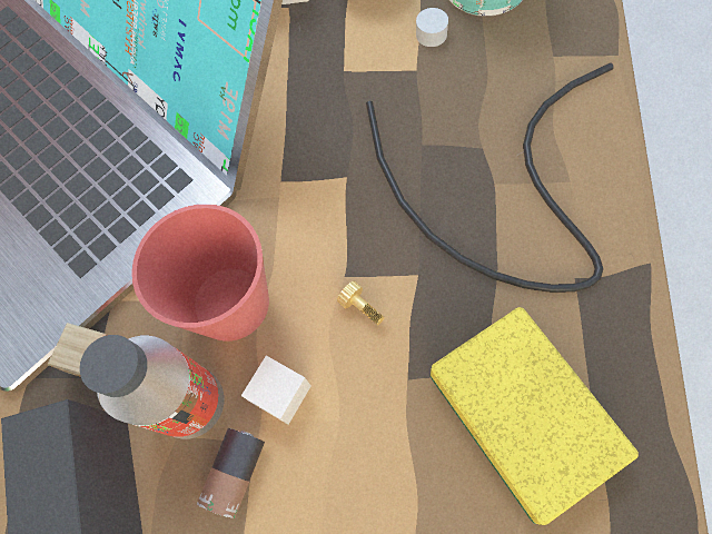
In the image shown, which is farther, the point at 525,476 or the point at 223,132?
the point at 223,132

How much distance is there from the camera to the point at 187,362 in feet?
1.21

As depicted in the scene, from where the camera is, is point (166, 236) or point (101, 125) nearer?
point (166, 236)

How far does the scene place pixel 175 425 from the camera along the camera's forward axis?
0.38 metres

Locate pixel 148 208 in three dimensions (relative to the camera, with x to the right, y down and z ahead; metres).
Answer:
(-0.158, -0.045, 0.477)

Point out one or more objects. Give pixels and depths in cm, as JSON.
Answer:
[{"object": "cap", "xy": [432, 27], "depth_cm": 51.4}, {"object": "battery", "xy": [230, 473], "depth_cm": 39.0}, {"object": "cube", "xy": [277, 389], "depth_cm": 40.3}, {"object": "bolt", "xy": [355, 299], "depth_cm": 43.8}]

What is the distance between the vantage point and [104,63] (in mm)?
521

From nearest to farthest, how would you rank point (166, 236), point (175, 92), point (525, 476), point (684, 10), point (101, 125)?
1. point (525, 476)
2. point (166, 236)
3. point (175, 92)
4. point (101, 125)
5. point (684, 10)

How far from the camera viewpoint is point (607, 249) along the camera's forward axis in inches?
17.81

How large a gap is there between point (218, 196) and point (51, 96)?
0.18 meters

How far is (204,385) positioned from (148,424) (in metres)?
0.05

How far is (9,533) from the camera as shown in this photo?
332 mm

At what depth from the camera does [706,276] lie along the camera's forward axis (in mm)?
1354

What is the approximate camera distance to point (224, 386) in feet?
1.43

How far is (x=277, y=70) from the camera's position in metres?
0.53

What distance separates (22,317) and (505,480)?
0.35 meters

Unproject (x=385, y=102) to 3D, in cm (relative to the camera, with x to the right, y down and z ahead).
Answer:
(2.4, -13.4, 51.1)

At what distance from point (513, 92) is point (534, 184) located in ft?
0.28
